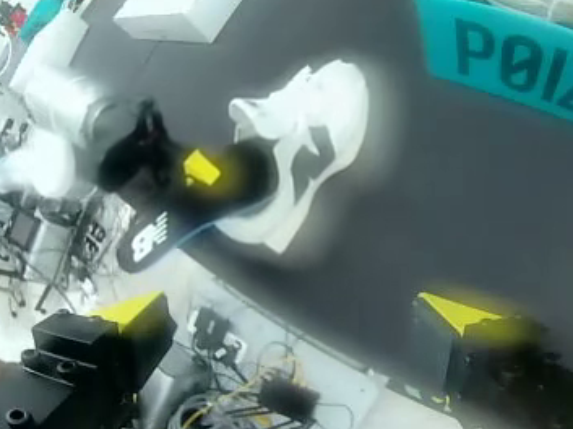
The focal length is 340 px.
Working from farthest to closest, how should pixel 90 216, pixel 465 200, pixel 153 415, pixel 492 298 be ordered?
1. pixel 90 216
2. pixel 153 415
3. pixel 465 200
4. pixel 492 298

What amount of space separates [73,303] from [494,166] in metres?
2.29

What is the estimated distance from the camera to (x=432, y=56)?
0.39 meters

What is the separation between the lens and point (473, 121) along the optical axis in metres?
0.39

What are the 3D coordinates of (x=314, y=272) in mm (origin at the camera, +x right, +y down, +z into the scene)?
(35, 76, 444)

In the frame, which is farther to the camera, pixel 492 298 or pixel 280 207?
pixel 280 207

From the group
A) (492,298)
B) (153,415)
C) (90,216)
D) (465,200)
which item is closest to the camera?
(492,298)

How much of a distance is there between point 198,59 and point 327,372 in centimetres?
97.8

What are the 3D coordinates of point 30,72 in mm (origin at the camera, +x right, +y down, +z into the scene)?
(-1063, -540, 1023)

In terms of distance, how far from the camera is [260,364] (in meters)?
1.12

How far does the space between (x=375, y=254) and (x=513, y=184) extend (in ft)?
0.64

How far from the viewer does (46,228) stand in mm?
1705

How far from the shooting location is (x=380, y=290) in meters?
0.40

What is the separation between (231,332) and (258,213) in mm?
898

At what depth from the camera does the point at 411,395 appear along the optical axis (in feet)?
3.21

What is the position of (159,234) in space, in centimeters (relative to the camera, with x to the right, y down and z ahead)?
(-13.3, 2.3, 34.3)

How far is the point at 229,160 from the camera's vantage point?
405mm

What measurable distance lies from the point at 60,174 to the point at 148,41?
1.884 ft

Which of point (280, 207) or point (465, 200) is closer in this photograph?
point (465, 200)

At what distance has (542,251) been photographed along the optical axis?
0.32m

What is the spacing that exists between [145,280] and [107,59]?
109.7 cm

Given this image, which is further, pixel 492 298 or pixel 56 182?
pixel 56 182

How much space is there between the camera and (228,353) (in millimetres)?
1180
